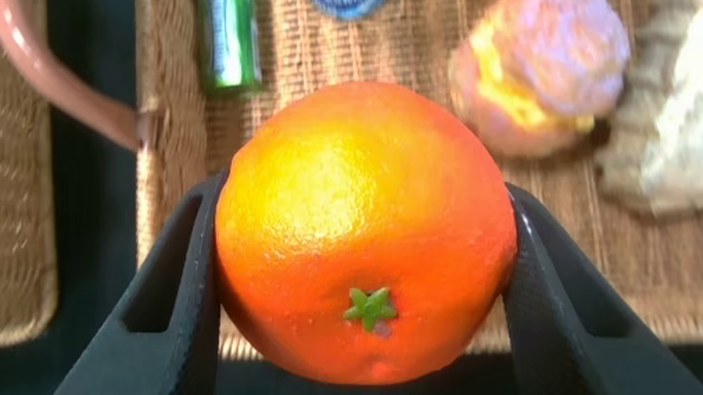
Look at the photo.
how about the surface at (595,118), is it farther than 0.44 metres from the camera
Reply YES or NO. NO
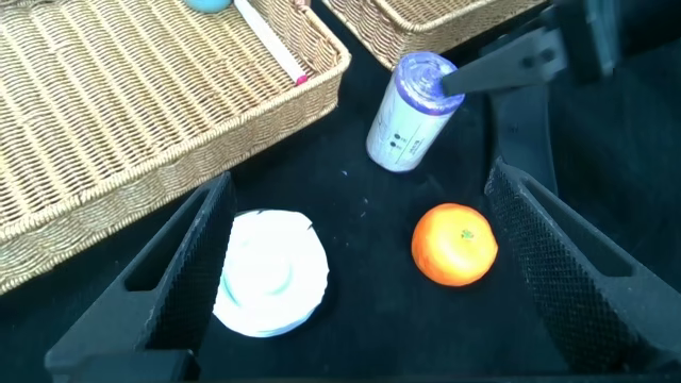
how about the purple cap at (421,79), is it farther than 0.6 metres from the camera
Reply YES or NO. NO
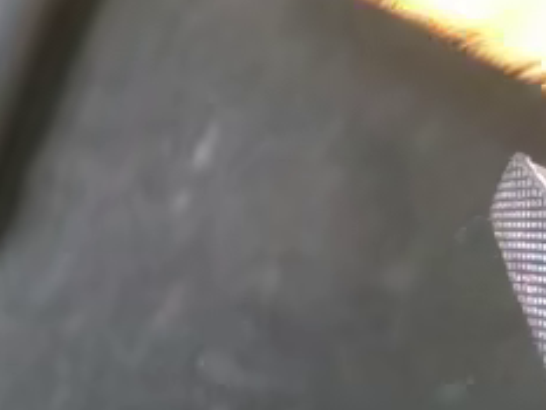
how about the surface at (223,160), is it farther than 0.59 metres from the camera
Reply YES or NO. NO
